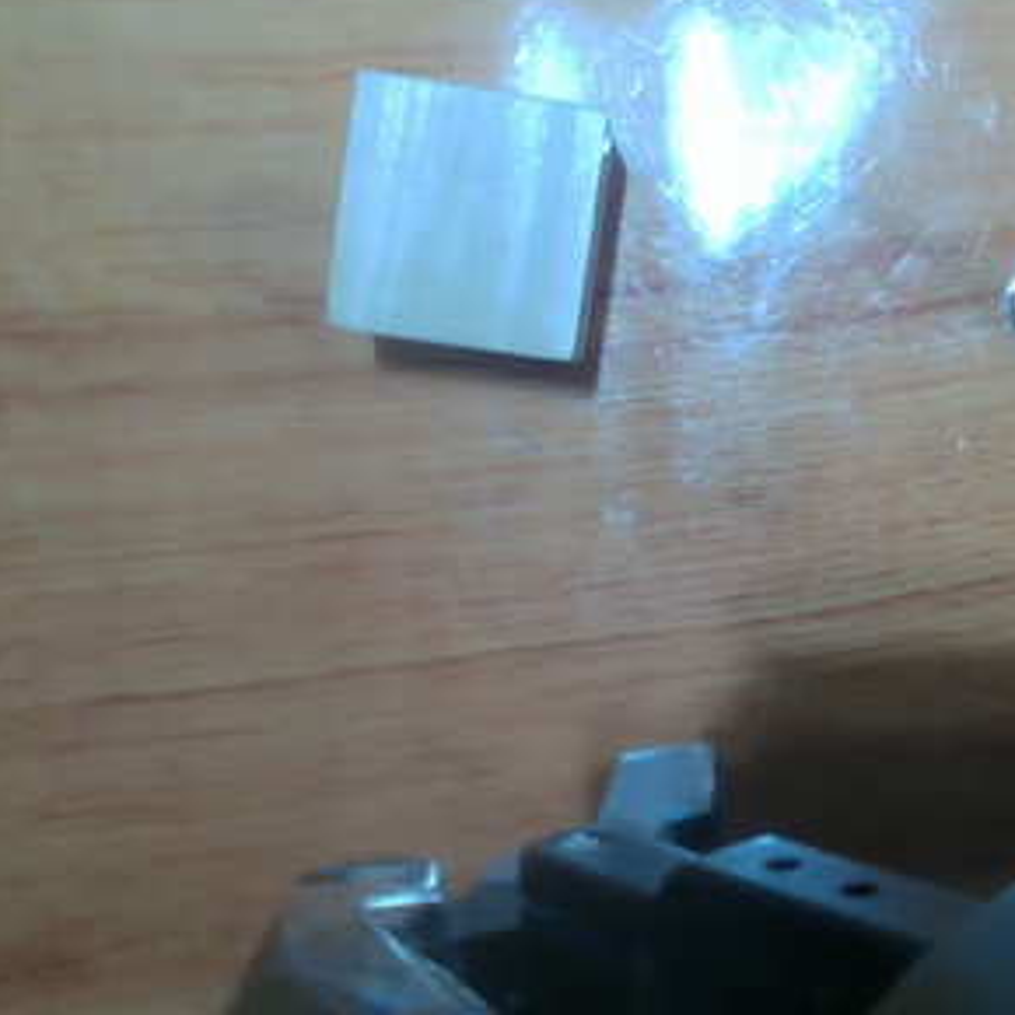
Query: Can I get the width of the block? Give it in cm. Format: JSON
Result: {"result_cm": 6.1}
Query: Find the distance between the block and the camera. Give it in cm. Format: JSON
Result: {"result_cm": 37.3}
